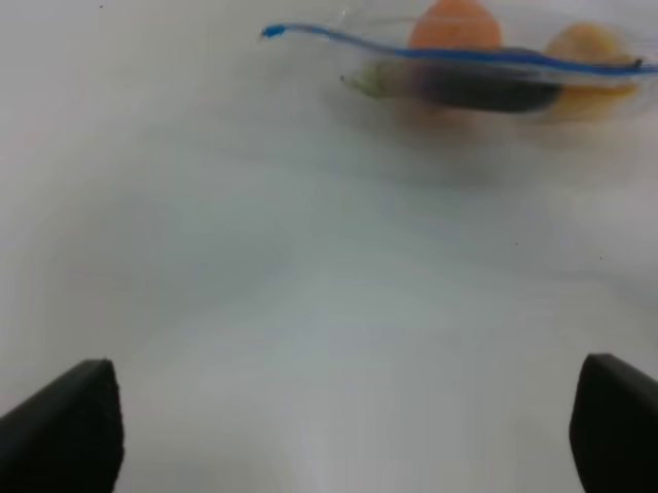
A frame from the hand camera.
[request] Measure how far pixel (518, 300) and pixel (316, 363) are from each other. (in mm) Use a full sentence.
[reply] The Euclidean distance from pixel (518, 300) to pixel (316, 363) measures 152 mm.
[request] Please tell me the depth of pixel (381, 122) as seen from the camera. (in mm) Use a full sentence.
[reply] The camera sees pixel (381, 122) at a depth of 560 mm.
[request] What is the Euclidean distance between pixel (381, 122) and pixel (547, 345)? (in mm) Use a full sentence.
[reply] The distance of pixel (381, 122) from pixel (547, 345) is about 244 mm.
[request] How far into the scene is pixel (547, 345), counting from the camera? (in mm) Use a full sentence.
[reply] The picture puts pixel (547, 345) at a depth of 425 mm.
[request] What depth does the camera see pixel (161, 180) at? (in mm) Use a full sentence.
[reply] The picture puts pixel (161, 180) at a depth of 515 mm.
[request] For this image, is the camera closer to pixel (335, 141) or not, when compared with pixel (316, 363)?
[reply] no
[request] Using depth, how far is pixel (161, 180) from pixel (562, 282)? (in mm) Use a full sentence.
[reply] The vector from pixel (161, 180) to pixel (562, 282) has a length of 322 mm.
